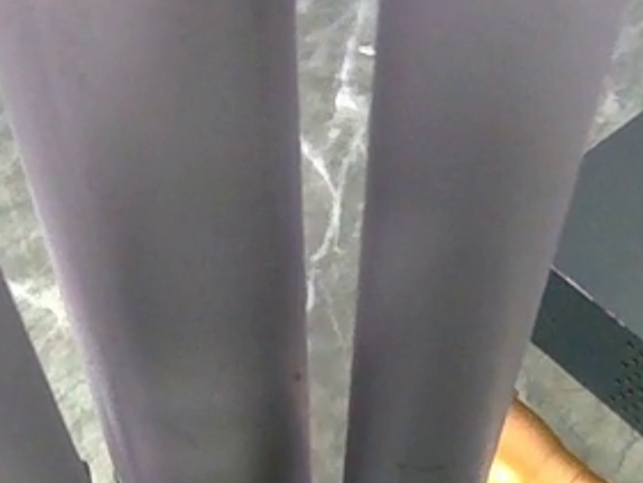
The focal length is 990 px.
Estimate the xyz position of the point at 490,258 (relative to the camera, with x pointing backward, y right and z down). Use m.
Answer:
(-0.072, 0.012, 0.001)

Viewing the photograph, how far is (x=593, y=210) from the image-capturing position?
12.33 inches

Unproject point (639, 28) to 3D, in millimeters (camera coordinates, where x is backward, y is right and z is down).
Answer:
(-432, 133, -88)

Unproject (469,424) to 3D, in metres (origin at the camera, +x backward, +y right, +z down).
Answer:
(-0.085, 0.013, 0.016)

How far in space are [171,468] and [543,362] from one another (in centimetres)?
25.7

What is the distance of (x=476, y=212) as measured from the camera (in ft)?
0.226

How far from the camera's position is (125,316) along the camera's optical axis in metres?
0.079

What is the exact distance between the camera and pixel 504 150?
6.5 cm

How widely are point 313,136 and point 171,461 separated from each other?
32.5 cm

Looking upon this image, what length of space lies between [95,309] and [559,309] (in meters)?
0.247

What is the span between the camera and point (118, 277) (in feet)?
0.251

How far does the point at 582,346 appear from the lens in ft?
1.018

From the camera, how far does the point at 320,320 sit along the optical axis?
1.144 feet

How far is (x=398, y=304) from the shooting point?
7.7cm

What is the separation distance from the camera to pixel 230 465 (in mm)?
89

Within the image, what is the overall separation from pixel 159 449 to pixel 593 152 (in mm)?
265
